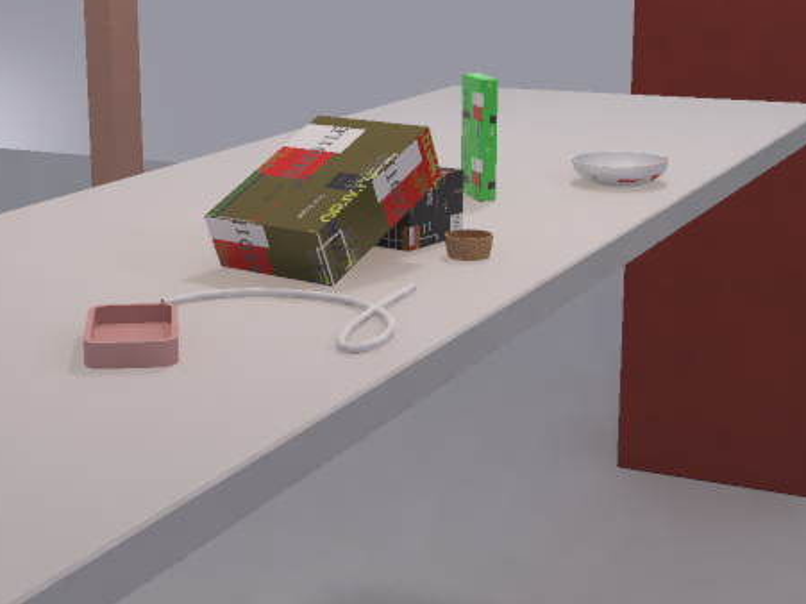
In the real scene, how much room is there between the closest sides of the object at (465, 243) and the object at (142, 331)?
~26.8 cm
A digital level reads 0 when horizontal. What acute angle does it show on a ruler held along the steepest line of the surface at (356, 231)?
~90°
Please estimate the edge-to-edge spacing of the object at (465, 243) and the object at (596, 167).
~28.6 cm
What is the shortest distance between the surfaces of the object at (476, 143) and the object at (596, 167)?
~9.6 cm
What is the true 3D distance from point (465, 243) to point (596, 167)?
~32.2 cm
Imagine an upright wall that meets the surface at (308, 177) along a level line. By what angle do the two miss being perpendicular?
~23°
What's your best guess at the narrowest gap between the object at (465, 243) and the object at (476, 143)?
~19.9 cm
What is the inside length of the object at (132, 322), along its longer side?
~8.4 cm
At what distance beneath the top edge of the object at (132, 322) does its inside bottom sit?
~1.2 cm
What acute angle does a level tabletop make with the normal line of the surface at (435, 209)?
~0°
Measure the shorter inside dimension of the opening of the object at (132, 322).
~4.9 cm
